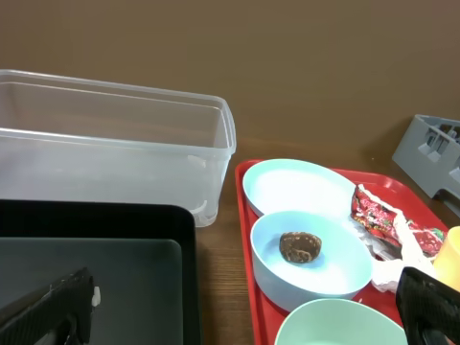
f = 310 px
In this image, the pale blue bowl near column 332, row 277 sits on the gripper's right.
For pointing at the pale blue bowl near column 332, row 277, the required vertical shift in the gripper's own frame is down.
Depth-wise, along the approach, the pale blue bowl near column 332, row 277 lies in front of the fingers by 17 cm.
